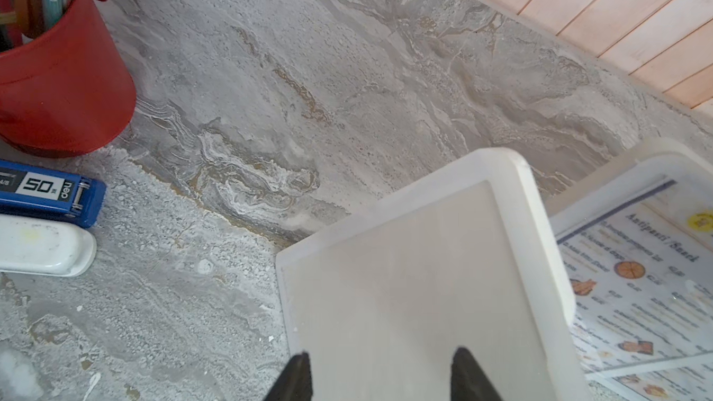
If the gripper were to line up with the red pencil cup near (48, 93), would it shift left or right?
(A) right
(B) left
B
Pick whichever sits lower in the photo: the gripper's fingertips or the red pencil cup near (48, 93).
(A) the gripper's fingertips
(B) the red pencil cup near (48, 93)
A
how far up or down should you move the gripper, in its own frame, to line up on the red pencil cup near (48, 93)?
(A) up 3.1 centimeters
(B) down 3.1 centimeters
A
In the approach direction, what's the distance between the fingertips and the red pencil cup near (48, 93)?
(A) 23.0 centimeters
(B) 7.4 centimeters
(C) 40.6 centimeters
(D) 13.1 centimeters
D
